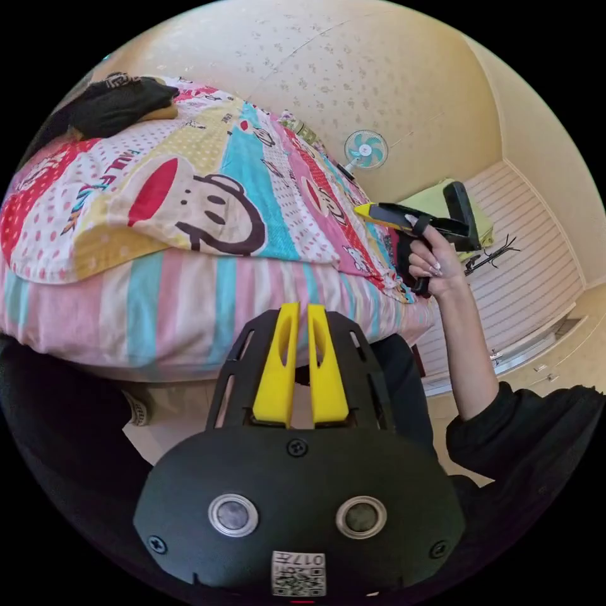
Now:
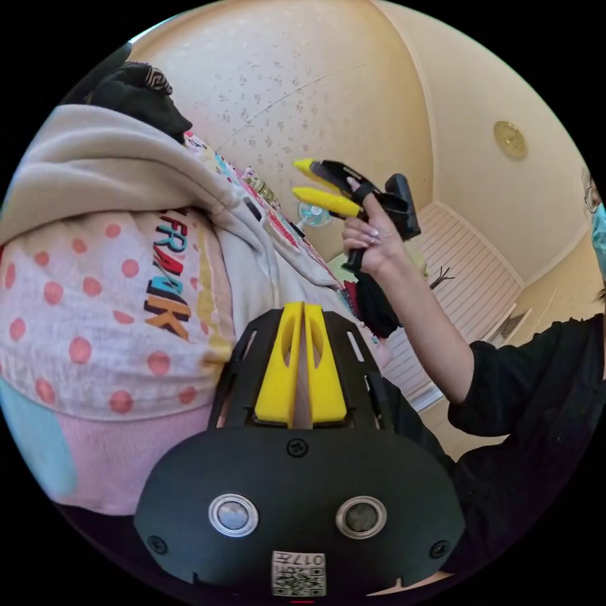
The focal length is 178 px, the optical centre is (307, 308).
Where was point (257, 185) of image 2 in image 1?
[295, 127]
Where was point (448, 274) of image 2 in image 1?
[514, 245]
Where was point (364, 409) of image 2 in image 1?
on the gripper
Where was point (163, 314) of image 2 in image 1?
moved
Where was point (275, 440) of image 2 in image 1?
on the gripper
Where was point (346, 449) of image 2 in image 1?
on the gripper
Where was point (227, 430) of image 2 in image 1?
on the gripper
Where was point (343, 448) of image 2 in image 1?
on the gripper
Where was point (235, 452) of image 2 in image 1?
on the gripper
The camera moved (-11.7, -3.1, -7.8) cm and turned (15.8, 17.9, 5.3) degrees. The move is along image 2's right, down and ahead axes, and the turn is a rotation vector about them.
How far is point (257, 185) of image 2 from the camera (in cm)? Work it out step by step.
In image 1: (295, 127)
Lens distortion: too large to triangulate
Estimated depth ~ 117.6 cm
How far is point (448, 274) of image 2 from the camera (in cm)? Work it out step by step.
In image 1: (514, 245)
Lens distortion: too large to triangulate
Estimated depth ~ 215.4 cm
